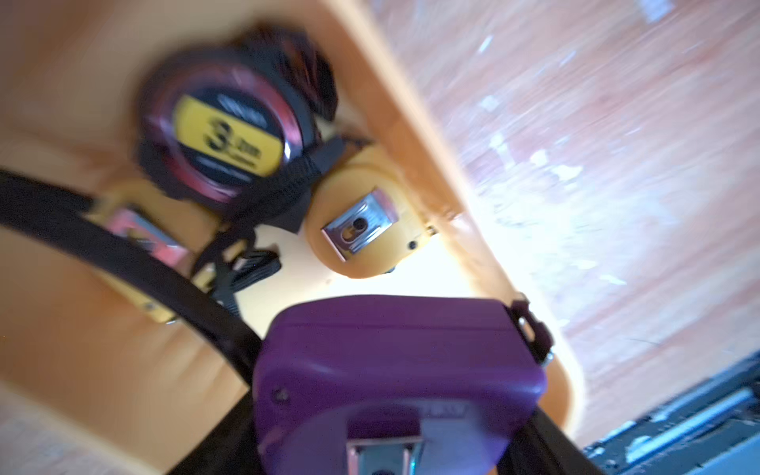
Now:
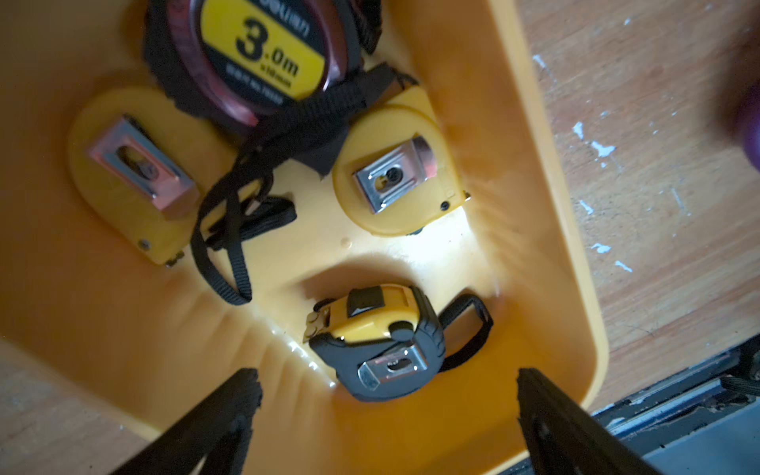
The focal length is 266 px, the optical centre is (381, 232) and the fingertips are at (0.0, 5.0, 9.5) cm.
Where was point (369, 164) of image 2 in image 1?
[334, 219]
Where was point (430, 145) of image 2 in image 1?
[389, 195]
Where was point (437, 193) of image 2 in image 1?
[404, 234]
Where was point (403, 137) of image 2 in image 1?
[363, 192]
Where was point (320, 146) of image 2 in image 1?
[287, 210]
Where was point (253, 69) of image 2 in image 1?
[223, 158]
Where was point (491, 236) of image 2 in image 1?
[467, 266]
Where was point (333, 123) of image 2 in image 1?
[295, 191]
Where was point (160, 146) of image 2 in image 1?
[157, 224]
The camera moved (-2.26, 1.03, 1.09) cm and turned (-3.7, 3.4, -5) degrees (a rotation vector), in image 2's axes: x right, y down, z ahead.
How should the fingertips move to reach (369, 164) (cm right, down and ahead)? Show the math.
Same point in image 1: (334, 219)
Lens distortion: small
With the camera's turn undone = (334, 219) rotated by (3.7, -3.4, 5) degrees = (319, 197)
Disparity in x = 319 − 369 = -50 px
Pixels from centre = 319 − 381 = -62 px
Depth = (focal length × move right − pixels from centre × move ahead) / disparity = (266 × (-2.26) − (-62) × 1.09) / (-50) = (-601.16 − (-67.58)) / (-50) = -533.58 / (-50) = 10.7 cm
Right of the camera ≈ -0.5 cm
Down from the camera ≈ -2.5 cm
Offset = (right, down, depth) − fingertips = (-0.5, -2.5, 10.7) − (0.0, 5.0, 9.5) = (-0.5, -7.5, 1.2) cm
Between the fingers? no
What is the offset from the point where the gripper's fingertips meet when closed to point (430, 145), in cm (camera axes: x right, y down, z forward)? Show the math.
Same point in image 1: (389, 195)
Lens distortion: small
With the camera's turn undone = (389, 195) rotated by (3.7, -3.4, 5) degrees = (377, 178)
Disparity in x = 377 − 430 = -53 px
Pixels from centre = 377 − 381 = -4 px
Depth = (focal length × move right − pixels from centre × move ahead) / disparity = (266 × (-2.26) − (-4) × 1.09) / (-53) = (-601.16 − (-4.36)) / (-53) = -596.8 / (-53) = 11.3 cm
Right of the camera ≈ 2.1 cm
Down from the camera ≈ -3.4 cm
Offset = (right, down, depth) − fingertips = (2.1, -3.4, 11.3) − (0.0, 5.0, 9.5) = (2.1, -8.4, 1.8) cm
Between the fingers? no
